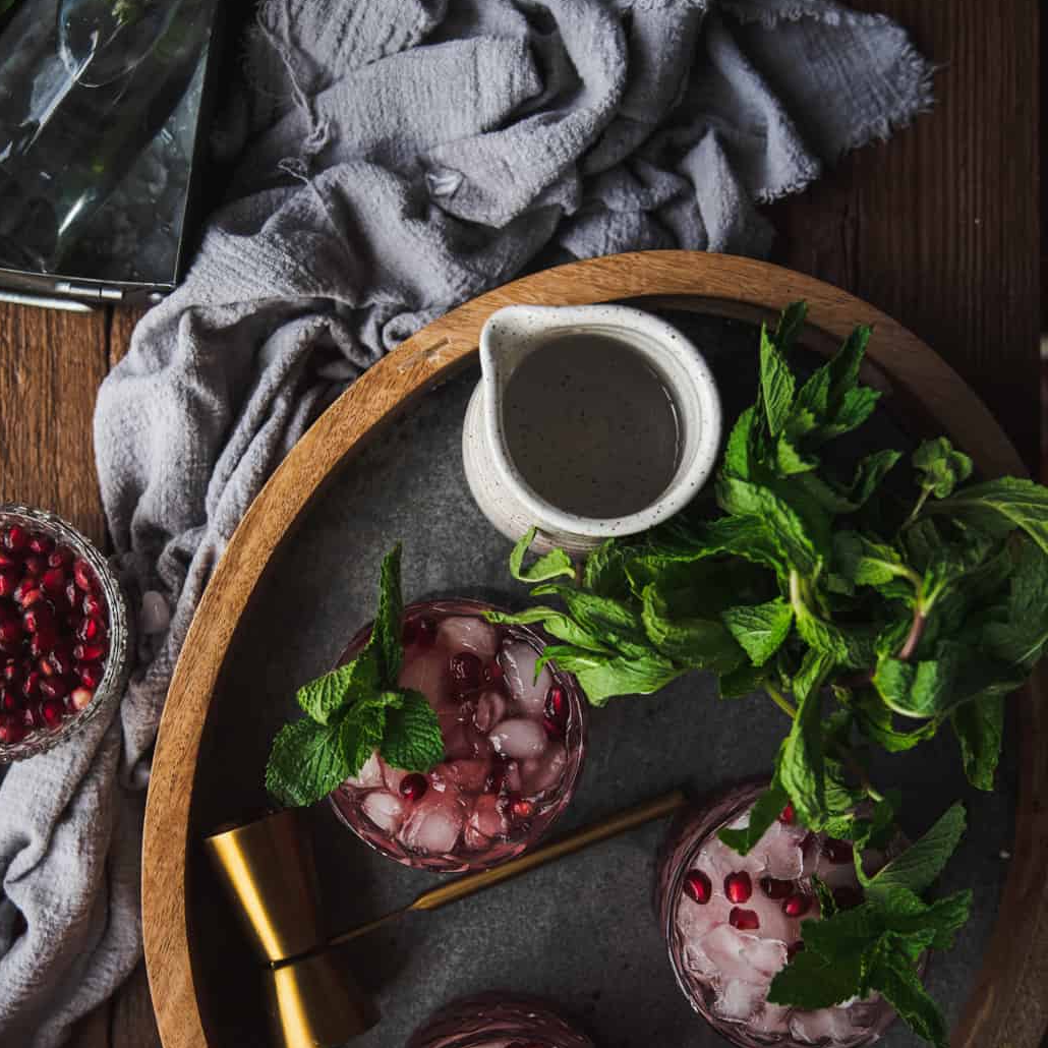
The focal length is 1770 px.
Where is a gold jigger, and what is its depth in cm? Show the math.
Pixel: (300, 926)
Opposite edges: (255, 947), (681, 805)
Size in pixels = √((681 - 255)² + (947 - 805)²) = 449 px
Real size ≈ 14.0 cm
Depth = focal length × real size / size in pixels = 1770 × 14.0 / 449 = 55.2 cm
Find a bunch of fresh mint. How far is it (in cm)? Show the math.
Pixel: (356, 713)
Opposite edges: (301, 805), (401, 548)
Size in pixels = √((401 - 301)² + (805 - 548)²) = 276 px
Real size ≈ 7.9 cm
Depth = focal length × real size / size in pixels = 1770 × 7.9 / 276 = 50.7 cm
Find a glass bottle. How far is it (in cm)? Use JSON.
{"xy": [118, 33], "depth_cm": 56.0}
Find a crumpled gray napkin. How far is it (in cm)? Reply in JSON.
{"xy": [289, 316], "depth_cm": 60.0}
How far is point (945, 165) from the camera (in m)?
0.618
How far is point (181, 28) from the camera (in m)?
0.568
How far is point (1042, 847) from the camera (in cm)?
57.1
